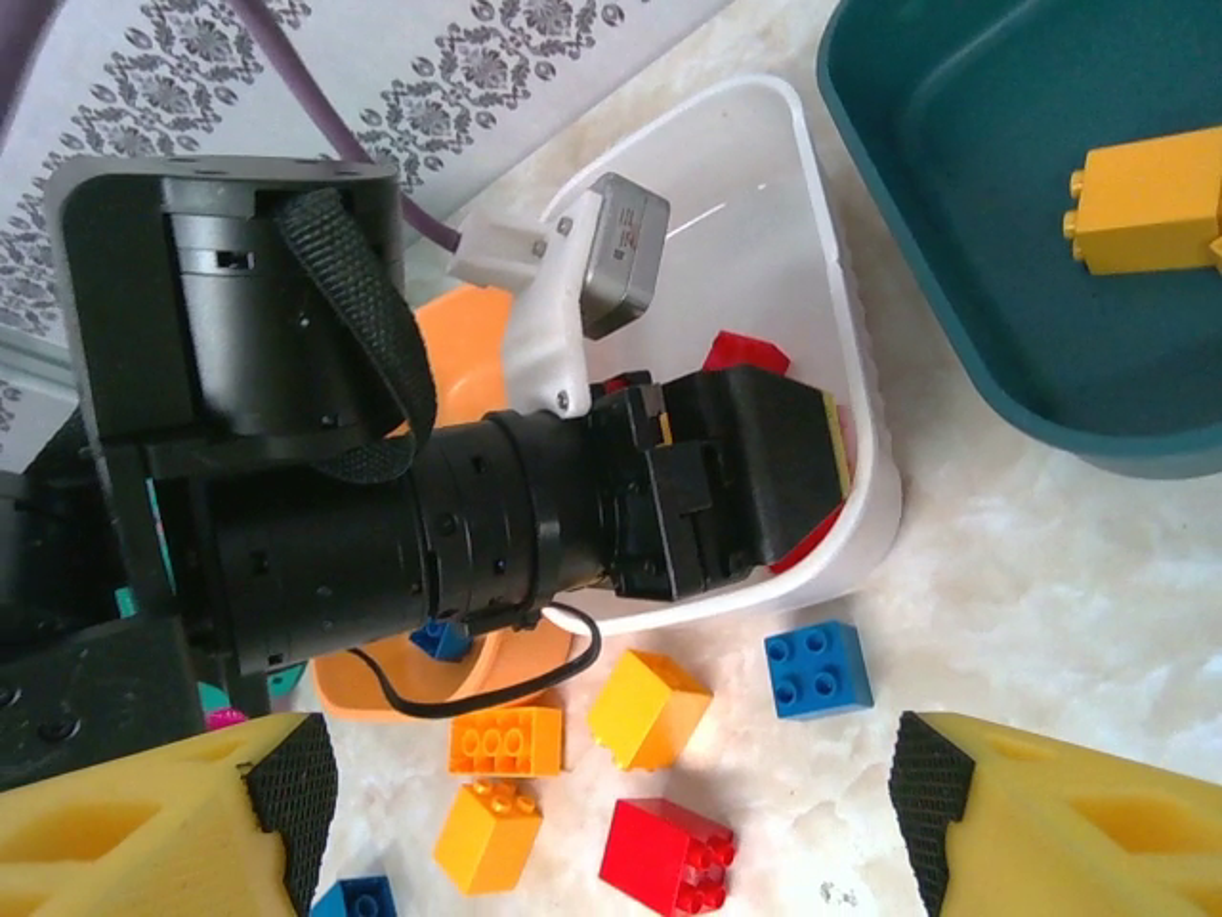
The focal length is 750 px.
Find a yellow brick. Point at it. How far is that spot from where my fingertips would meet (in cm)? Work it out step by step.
Where the fingertips would meet: at (616, 750), depth ≈ 9.3 cm
Yellow brick: at (1146, 201), depth ≈ 24.2 cm
Forward = object depth - fingertip depth = 24.2 - 9.3 = 14.9 cm
Right of the fingertips ≈ 17.4 cm
Down from the fingertips ≈ -12.2 cm
Distance = √(forward² + right² + down²) = √(14.9² + 17.4² + (-12.2)²) = 26.0 cm
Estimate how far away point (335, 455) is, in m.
0.163
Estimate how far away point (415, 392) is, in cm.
16.9
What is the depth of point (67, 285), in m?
0.135
